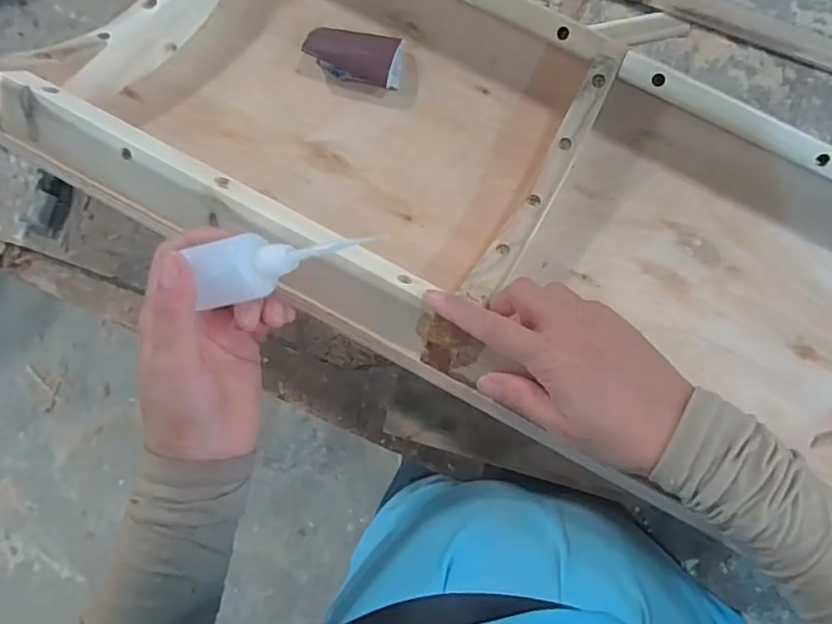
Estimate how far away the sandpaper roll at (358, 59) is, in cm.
47.0
